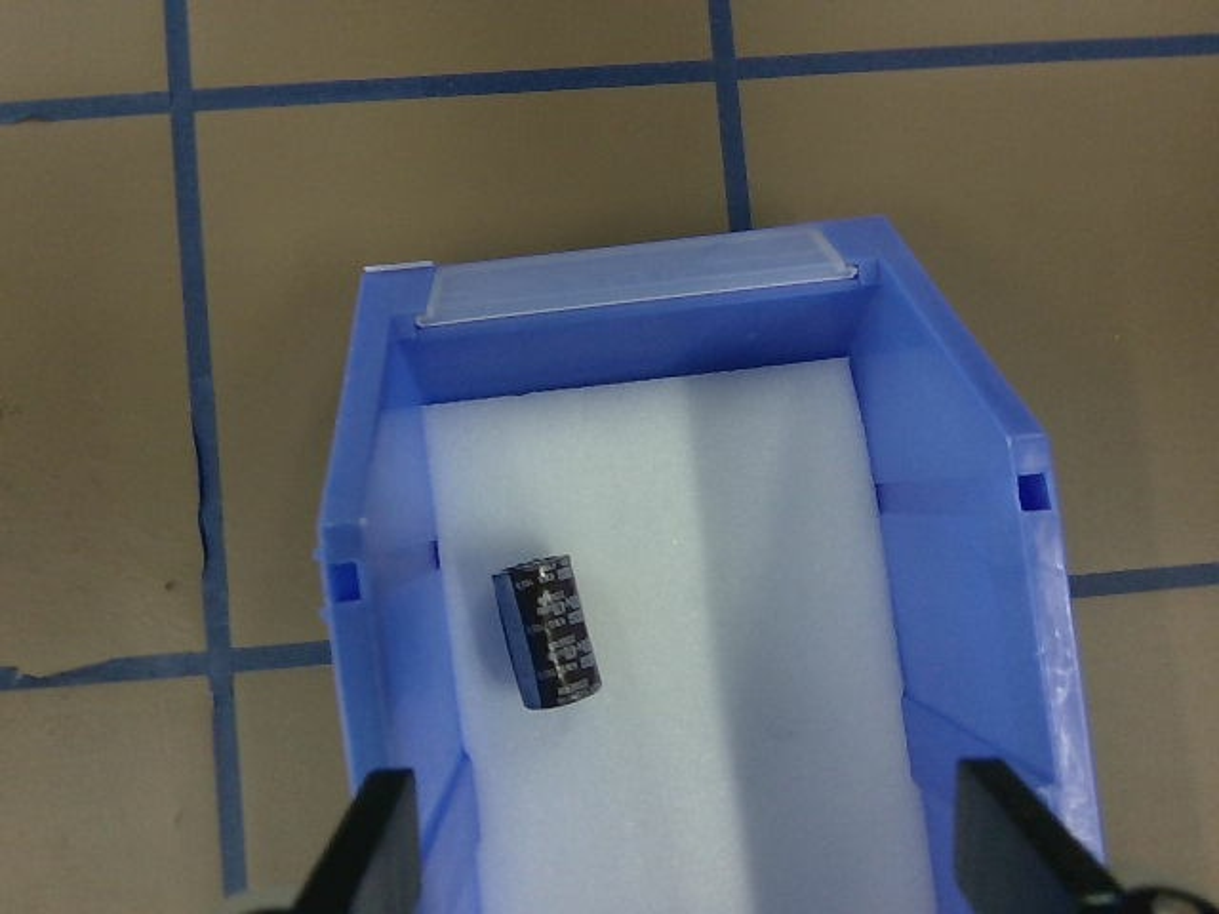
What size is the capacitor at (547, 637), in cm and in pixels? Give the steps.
Real span ≈ 5.5 cm
Edges: (529, 562), (564, 703)
Apparent span = √((564 − 529)² + (703 − 562)²) = 145 px
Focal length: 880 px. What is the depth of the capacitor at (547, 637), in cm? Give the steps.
Distance from the camera = focal length × real span / apparent span = 880 × 5.5 / 145 = 33.4 cm
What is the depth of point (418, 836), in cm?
14.5
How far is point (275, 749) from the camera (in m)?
0.366
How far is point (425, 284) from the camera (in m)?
0.327
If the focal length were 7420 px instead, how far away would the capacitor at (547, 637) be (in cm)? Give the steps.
Distance from the camera = focal length × real span / apparent span = 7420 × 5.5 / 145 = 281.4 cm
